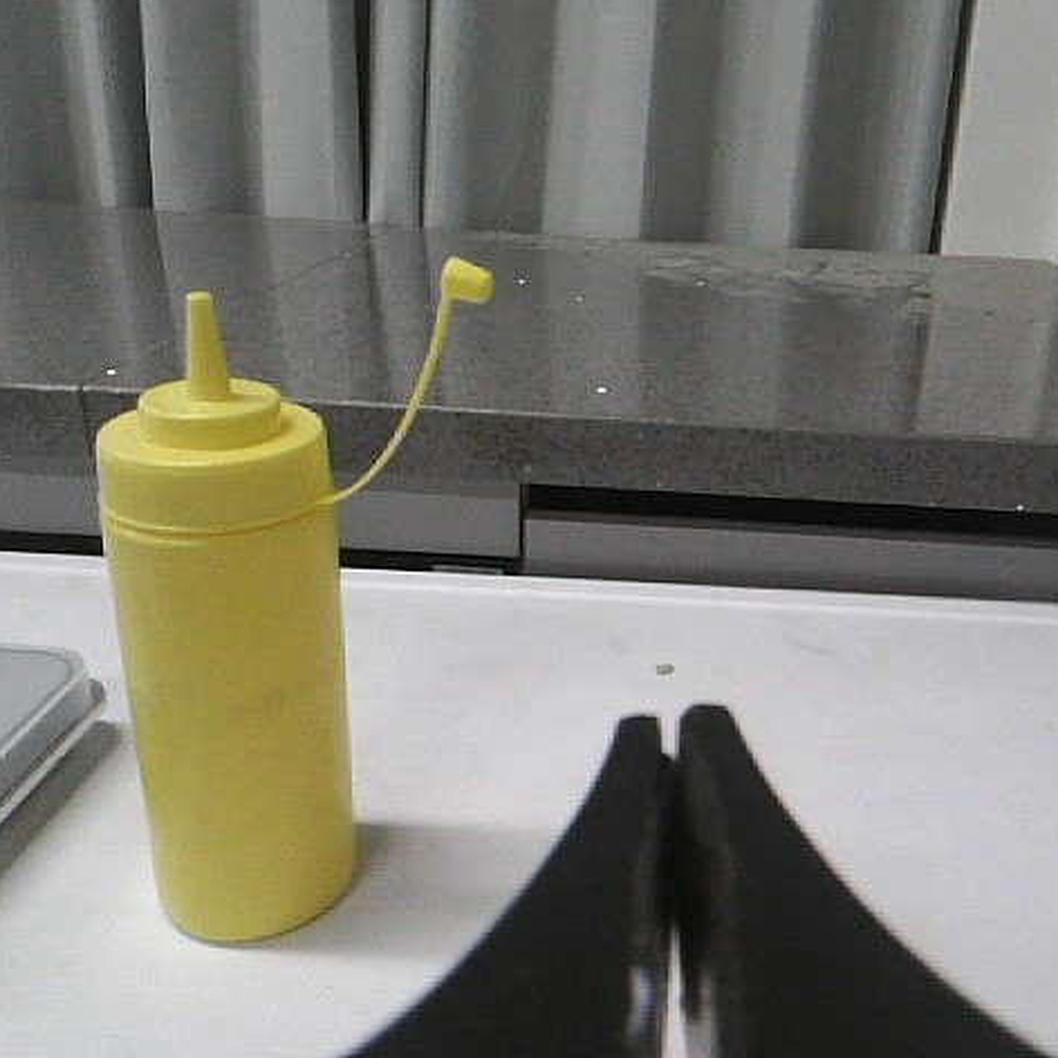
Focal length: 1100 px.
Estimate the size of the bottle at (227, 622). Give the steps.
Actual size ≈ 19.8 cm
Edge pixels: (198, 294), (256, 937)
Size in the image = sqrt((256 - 198)^2 + (937 - 294)^2) = 646 px
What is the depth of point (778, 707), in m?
0.493
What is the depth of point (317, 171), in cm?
111.4
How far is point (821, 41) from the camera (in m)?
1.067
